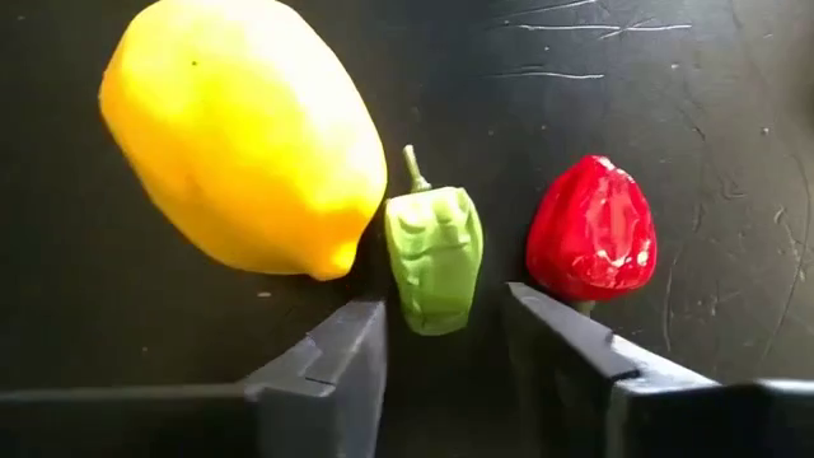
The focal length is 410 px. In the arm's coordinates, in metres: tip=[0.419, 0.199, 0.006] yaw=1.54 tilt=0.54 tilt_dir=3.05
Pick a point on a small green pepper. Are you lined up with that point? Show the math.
Small green pepper: pixel (434, 230)
Spot straight below the gripper: (455, 300)
Gap right in the picture: about -0.006 m
Gap up in the picture: about 0.015 m
Picture right, in the arm's axes = (cos(yaw), sin(yaw)) = (cos(1.54), sin(1.54)) = (0.031, 1.000)
Picture up, in the arm's axes = (-sin(yaw), cos(yaw)) = (-1.000, 0.031)
Move = gap right * picture right + gap up * picture up = -0.006 * (0.031, 1.000) + 0.015 * (-1.000, 0.031) = (-0.015, -0.006) m
Target = tip + move = (0.419, 0.199) + (-0.015, -0.006) = (0.404, 0.193) m
Length of the move = sqrt((-0.015)^2 + (-0.006)^2) = 0.016 m
Lined up (within 0.02 m)? 0.016 < 0.02, so yes
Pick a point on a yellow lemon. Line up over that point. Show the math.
Yellow lemon: pixel (235, 115)
Spot straight below the gripper: (455, 300)
Gap right in the picture: about -0.043 m
Gap up in the picture: about 0.032 m
Picture right, in the arm's axes = (cos(yaw), sin(yaw)) = (cos(1.54), sin(1.54)) = (0.031, 1.000)
Picture up, in the arm's axes = (-sin(yaw), cos(yaw)) = (-1.000, 0.031)
Move = gap right * picture right + gap up * picture up = -0.043 * (0.031, 1.000) + 0.032 * (-1.000, 0.031) = (-0.033, -0.042) m
Target = tip + move = (0.419, 0.199) + (-0.033, -0.042) = (0.386, 0.157) m
Length of the move = sqrt((-0.033)^2 + (-0.042)^2) = 0.053 m
Lined up before moving (within 0.02 m)? 0.053 >= 0.02, so no
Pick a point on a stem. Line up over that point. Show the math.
Stem: pixel (413, 166)
Spot straight below the gripper: (455, 300)
Gap right in the picture: about -0.010 m
Gap up in the picture: about 0.038 m
Picture right, in the arm's axes = (cos(yaw), sin(yaw)) = (cos(1.54), sin(1.54)) = (0.031, 1.000)
Picture up, in the arm's axes = (-sin(yaw), cos(yaw)) = (-1.000, 0.031)
Move = gap right * picture right + gap up * picture up = -0.010 * (0.031, 1.000) + 0.038 * (-1.000, 0.031) = (-0.038, -0.009) m
Target = tip + move = (0.419, 0.199) + (-0.038, -0.009) = (0.381, 0.190) m
Length of the move = sqrt((-0.038)^2 + (-0.009)^2) = 0.039 m
Lined up before moving (within 0.02 m)? 0.039 >= 0.02, so no
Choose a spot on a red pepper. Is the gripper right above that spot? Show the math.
Red pepper: pixel (592, 237)
Spot straight below the gripper: (455, 300)
Gap right in the picture: about 0.035 m
Gap up in the picture: about 0.015 m
Picture right, in the arm's axes = (cos(yaw), sin(yaw)) = (cos(1.54), sin(1.54)) = (0.031, 1.000)
Picture up, in the arm's axes = (-sin(yaw), cos(yaw)) = (-1.000, 0.031)
Move = gap right * picture right + gap up * picture up = 0.035 * (0.031, 1.000) + 0.015 * (-1.000, 0.031) = (-0.014, 0.035) m
Target = tip + move = (0.419, 0.199) + (-0.014, 0.035) = (0.405, 0.234) m
Length of the move = sqrt((-0.014)^2 + 0.035^2) = 0.038 m
Lined up (within 0.02 m)? 0.038 >= 0.02, so no
